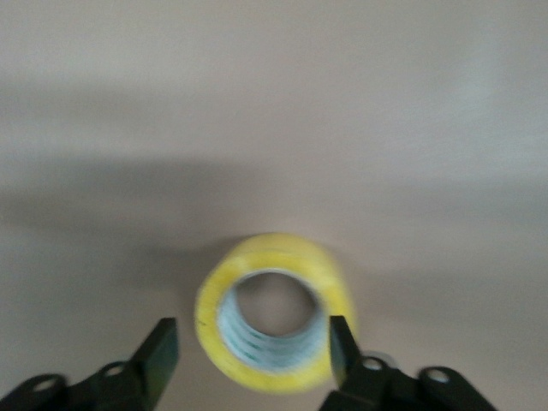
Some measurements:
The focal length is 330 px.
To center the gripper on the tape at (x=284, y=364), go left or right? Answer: Right, no doubt.
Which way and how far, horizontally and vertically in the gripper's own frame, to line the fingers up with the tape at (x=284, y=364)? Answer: Shift 0.018 m right and 0.068 m down.
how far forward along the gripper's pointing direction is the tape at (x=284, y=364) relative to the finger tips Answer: About 0.076 m along the axis.
